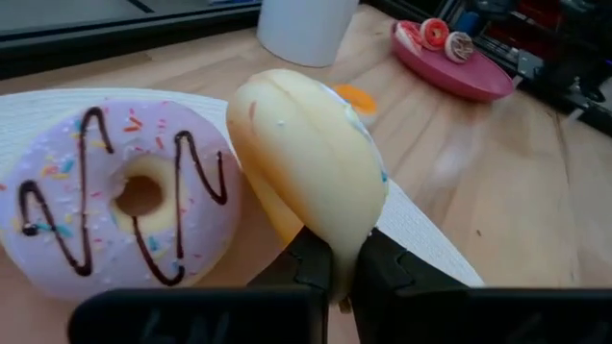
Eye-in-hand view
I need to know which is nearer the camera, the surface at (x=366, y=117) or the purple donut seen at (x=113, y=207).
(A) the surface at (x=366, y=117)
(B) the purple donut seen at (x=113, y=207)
B
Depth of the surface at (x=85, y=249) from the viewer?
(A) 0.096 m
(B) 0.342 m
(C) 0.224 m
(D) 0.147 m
A
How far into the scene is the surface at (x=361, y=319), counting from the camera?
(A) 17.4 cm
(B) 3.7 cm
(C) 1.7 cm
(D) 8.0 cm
D
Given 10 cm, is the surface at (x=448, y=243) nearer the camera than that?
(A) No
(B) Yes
A
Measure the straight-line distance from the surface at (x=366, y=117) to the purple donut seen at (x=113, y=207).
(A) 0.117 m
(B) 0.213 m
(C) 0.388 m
B
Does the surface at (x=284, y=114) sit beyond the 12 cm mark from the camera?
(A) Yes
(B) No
B
